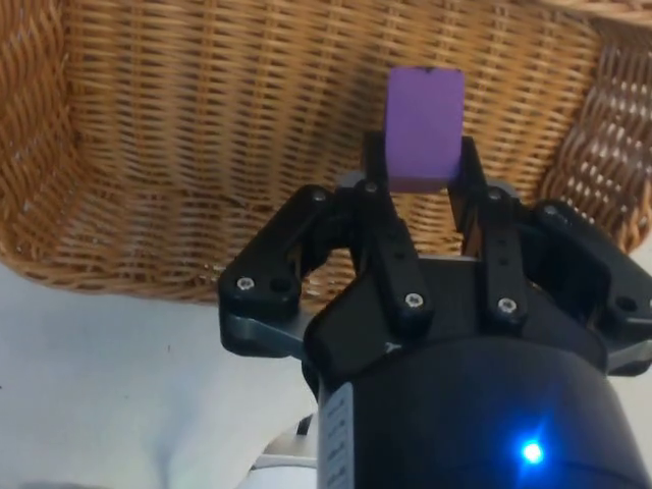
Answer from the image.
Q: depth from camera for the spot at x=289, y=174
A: 315 mm
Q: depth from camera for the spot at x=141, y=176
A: 312 mm
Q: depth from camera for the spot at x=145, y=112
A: 288 mm
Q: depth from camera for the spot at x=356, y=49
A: 274 mm
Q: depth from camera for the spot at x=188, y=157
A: 305 mm
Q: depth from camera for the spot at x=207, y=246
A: 314 mm
